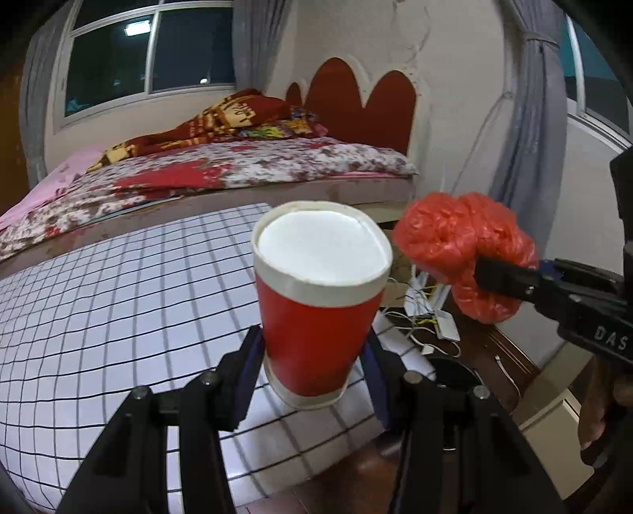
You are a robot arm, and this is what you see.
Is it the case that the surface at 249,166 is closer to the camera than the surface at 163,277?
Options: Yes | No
No
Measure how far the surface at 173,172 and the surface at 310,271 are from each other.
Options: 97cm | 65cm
65cm
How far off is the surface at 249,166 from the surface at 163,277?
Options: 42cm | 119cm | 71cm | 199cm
42cm
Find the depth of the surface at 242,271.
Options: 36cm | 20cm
36cm
